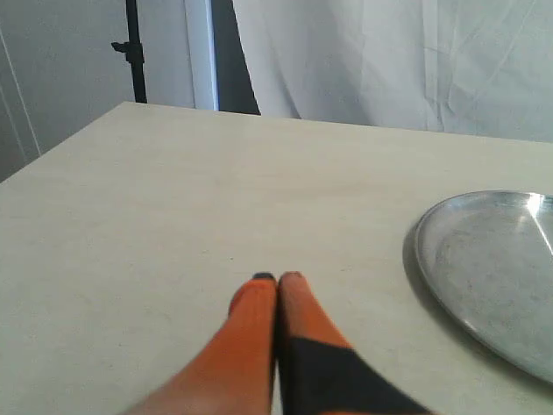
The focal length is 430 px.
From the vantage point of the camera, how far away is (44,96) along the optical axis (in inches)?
46.34

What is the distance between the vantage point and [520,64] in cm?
68.6

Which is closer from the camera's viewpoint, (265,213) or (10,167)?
(265,213)

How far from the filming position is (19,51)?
1.11m

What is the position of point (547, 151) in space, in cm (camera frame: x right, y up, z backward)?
(37.1, 7.7, -59.6)

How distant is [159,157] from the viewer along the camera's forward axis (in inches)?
22.70

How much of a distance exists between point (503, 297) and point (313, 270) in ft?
0.53

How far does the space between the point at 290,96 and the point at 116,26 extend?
46.6 cm

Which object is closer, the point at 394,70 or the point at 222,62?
the point at 394,70

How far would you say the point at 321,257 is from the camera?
0.41 meters

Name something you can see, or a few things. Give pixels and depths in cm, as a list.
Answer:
- black stand pole (132, 50): 76.4 cm

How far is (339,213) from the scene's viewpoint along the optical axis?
1.555 ft

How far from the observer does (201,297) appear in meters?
0.37

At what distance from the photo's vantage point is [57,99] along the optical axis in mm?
1167

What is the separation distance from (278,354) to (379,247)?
1.109ft

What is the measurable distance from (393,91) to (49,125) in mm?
978

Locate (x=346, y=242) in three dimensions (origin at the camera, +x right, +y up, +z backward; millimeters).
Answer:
(70, -35, -434)

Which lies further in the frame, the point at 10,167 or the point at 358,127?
the point at 10,167
